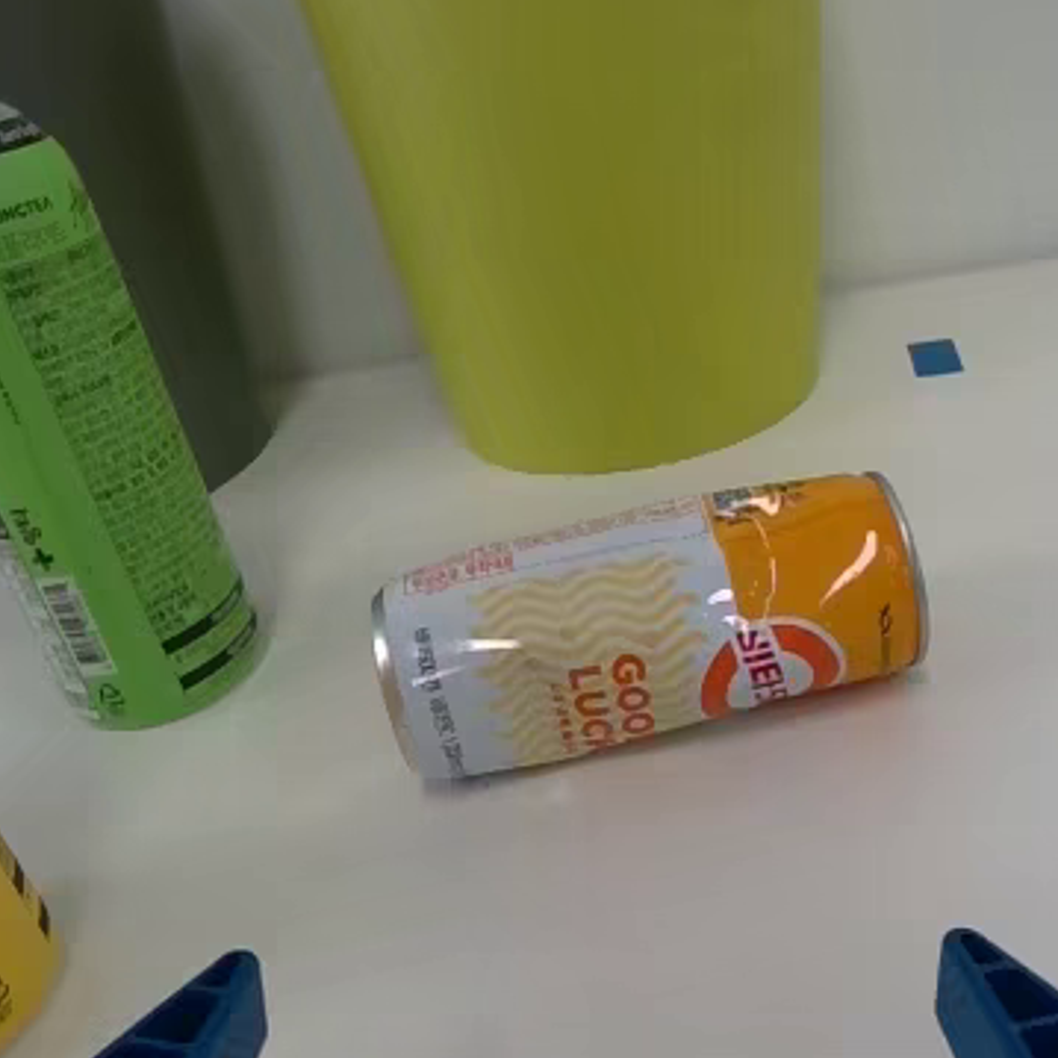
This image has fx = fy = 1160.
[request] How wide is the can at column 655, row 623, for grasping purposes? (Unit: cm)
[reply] 5.6 cm
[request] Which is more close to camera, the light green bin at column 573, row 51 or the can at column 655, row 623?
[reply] the can
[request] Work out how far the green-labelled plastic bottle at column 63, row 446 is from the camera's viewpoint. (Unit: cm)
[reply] 30.2 cm
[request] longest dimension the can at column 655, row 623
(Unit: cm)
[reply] 13.1 cm
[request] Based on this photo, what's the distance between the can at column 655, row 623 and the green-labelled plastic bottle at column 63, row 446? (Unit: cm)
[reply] 16.3 cm
